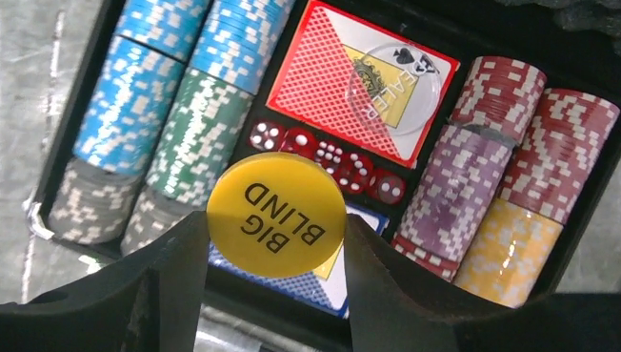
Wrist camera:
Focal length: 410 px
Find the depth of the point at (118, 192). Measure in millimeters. Roughly 222mm.
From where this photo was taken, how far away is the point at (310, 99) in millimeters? The depth is 234mm.
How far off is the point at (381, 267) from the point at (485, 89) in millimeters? Looks like 165mm.
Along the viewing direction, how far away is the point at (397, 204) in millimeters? About 246mm from the camera.
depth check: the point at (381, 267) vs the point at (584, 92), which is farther The point at (584, 92), it's more distant.
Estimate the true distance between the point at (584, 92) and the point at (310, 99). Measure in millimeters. ~147mm
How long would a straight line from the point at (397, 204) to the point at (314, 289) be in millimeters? Somewhere around 70mm.
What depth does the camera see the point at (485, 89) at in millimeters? About 222mm.
